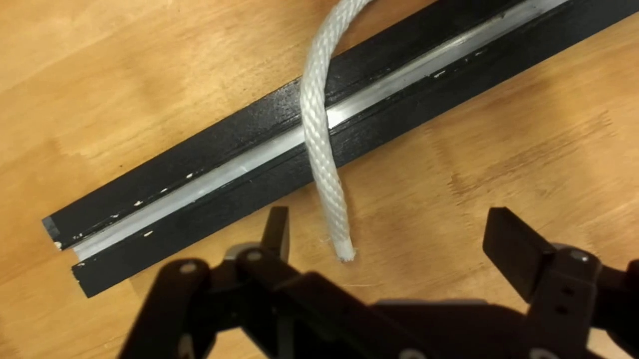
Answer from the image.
Prompt: Please compute the straight-line distance between the point at x=129, y=255 and the bar seen at x=199, y=149. Use cm. Leave out the unit.
Response: 9.5

Prompt: Please compute the straight-line distance between the point at x=410, y=86 and the point at x=89, y=90. Use cm. Leave out the unit.
Response: 27.1

Prompt: Please compute the straight-line distance between the point at x=66, y=300 and the point at x=60, y=28. Use cm. Leave out the unit.
Response: 24.2

Prompt: Please compute the straight-line distance between the point at x=495, y=75 and the point at x=109, y=229. Use cm. Leave out the unit.
Response: 29.1

Prompt: From where this photo was taken, how far away is the bar seen at x=199, y=149, in cm? Leave out the unit.
Response: 25.7

Prompt: What depth would a depth sensor at the camera report for the point at x=410, y=86, in cm? Leave out the unit.
Response: 24.6

Prompt: Which of the two, the point at x=60, y=28 or the point at x=129, y=255, is further from the camera?
Response: point at x=60, y=28

Prompt: how far away is the point at x=109, y=229 from the camera in this shot
Use cm. Leave out the unit.
Response: 26.8

